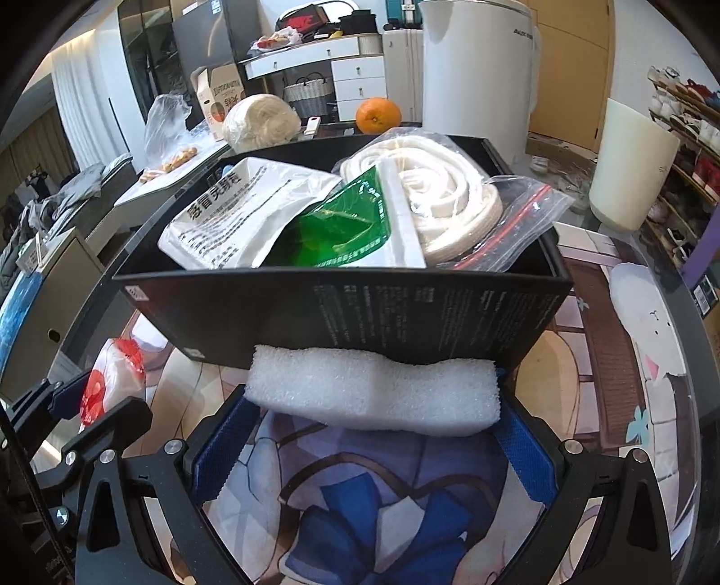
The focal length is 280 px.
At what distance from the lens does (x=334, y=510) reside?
9.3 cm

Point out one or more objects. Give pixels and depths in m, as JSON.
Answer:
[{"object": "black box", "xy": [341, 311], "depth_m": 0.081}]

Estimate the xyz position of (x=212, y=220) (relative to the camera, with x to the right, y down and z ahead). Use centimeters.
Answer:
(-7.6, -4.3, 11.0)

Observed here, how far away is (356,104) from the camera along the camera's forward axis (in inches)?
57.68

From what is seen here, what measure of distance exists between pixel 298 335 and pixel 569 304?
0.522ft

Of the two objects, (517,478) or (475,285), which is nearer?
(475,285)

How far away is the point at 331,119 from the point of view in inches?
64.02

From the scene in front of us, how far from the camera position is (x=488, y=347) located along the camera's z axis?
0.294 ft

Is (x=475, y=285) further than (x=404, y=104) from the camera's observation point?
No

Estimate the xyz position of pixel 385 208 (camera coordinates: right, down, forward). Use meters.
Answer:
(0.004, -0.037, 0.095)

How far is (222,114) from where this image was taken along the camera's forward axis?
0.754 metres

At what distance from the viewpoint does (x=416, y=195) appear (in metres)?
0.102

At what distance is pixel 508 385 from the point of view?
11.9 centimetres

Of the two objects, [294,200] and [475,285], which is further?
[294,200]

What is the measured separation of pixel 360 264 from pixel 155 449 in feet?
0.501

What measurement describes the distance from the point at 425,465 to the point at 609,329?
14.3cm

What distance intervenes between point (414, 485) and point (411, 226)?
10.2 cm

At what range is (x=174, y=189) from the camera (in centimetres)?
64.6
